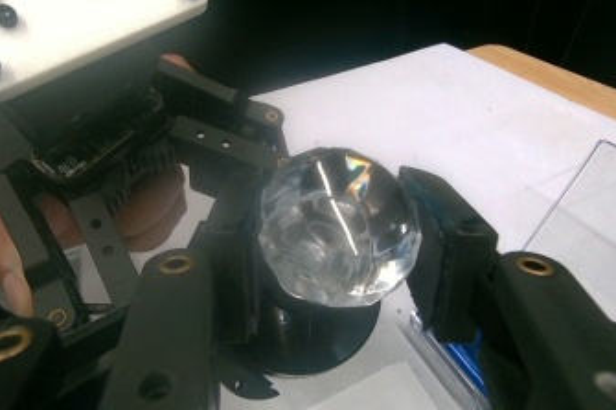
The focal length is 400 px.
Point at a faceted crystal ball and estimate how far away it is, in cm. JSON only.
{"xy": [339, 232], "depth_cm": 8.3}
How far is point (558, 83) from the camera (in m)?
0.481
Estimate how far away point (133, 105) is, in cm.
14.2
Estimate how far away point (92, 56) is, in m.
0.093
